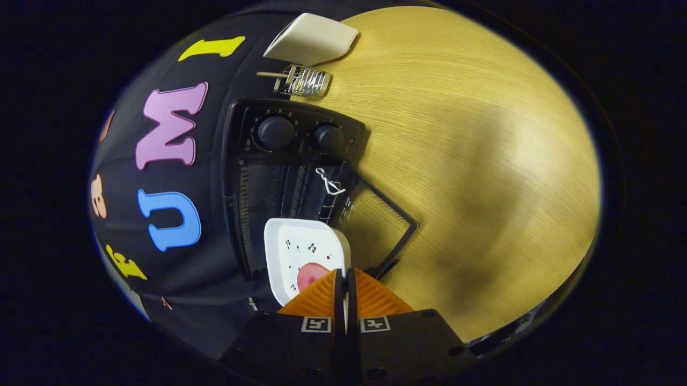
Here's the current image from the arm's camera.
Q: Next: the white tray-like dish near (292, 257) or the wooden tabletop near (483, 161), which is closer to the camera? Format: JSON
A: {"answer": "wooden tabletop"}
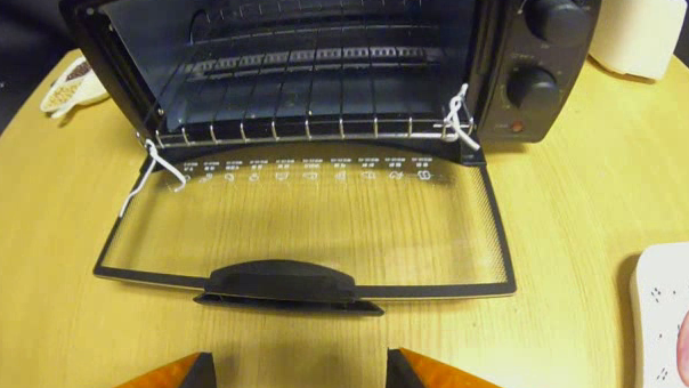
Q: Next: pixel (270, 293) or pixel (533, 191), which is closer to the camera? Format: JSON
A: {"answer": "pixel (270, 293)"}
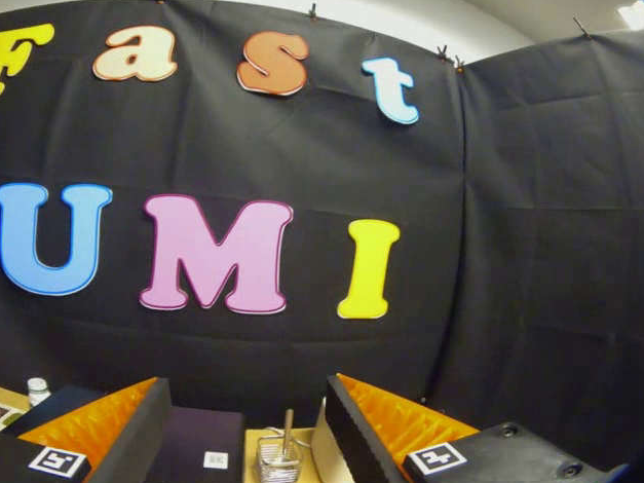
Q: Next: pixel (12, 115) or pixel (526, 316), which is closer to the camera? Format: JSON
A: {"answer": "pixel (12, 115)"}
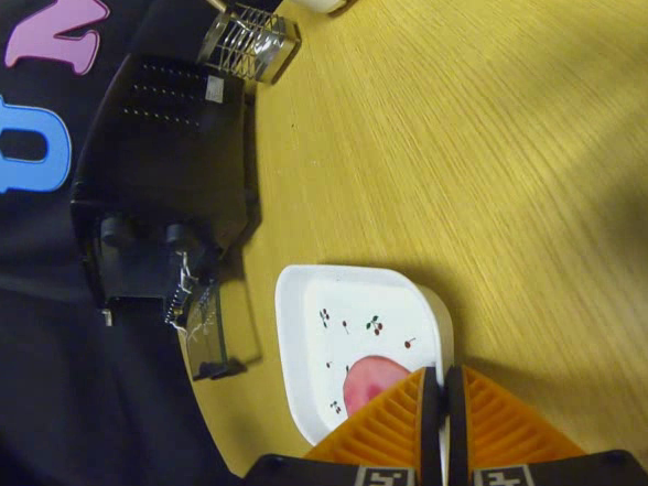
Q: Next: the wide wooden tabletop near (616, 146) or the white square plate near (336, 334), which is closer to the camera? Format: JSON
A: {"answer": "wide wooden tabletop"}
